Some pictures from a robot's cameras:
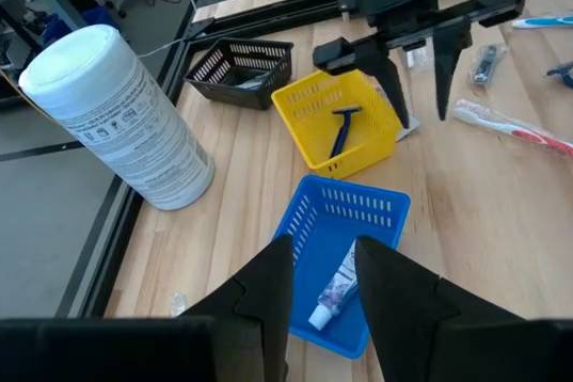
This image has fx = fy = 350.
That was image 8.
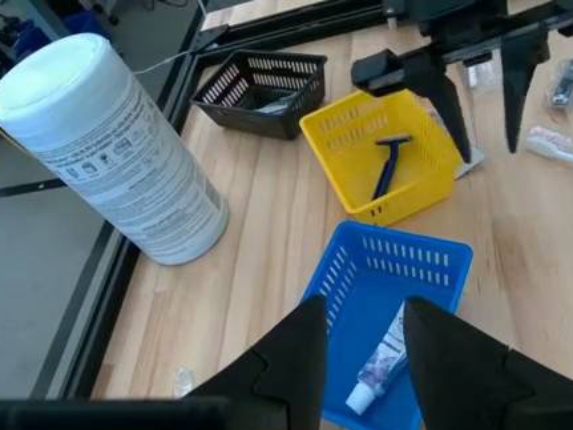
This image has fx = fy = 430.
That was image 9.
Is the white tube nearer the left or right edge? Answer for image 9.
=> Left
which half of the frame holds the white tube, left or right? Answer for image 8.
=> Left
